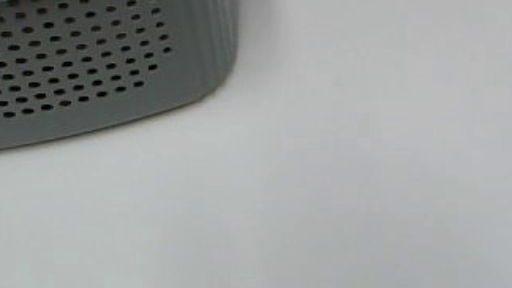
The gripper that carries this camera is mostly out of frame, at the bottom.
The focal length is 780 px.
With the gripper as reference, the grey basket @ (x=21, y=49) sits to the left.
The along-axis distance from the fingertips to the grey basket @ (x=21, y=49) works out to 11 in.
